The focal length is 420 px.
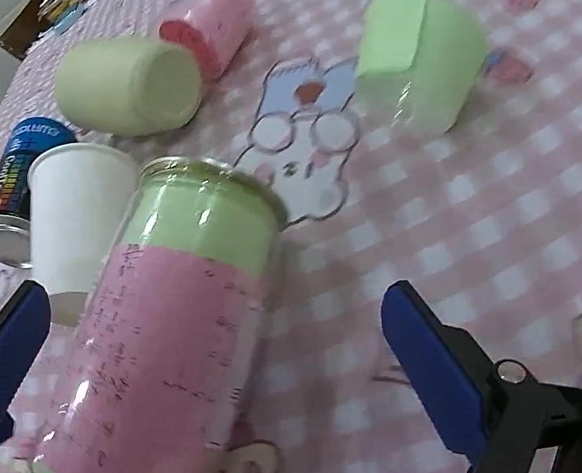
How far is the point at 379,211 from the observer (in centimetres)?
18.7

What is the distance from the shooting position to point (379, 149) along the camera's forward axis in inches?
7.97

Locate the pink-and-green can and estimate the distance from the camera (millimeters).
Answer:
(163, 356), 123 millimeters

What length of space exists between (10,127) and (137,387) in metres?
0.564

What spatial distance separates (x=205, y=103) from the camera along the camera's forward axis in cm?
29.0

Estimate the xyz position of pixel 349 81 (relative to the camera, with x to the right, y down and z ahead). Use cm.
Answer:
(3.7, -9.0, 23.6)

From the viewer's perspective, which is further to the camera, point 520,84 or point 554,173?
point 520,84

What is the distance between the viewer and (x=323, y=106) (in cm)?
23.4

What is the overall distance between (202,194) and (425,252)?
0.093 metres

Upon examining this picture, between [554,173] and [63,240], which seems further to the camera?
[63,240]

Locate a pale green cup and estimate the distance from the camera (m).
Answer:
(129, 87), 0.233 m

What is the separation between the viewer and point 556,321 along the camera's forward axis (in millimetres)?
130

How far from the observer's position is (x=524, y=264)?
0.478 ft

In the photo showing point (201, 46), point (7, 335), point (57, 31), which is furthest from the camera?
point (57, 31)

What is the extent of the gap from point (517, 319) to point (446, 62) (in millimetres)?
104

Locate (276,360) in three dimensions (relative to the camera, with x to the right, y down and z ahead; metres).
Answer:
(-0.005, 0.053, 0.172)

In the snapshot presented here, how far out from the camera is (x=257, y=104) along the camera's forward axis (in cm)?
26.2

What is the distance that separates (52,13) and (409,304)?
0.991 m

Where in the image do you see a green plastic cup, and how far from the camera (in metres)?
(419, 60), 0.148 metres

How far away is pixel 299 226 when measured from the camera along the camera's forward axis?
0.202m

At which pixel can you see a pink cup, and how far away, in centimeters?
(217, 33), 27.3 centimeters
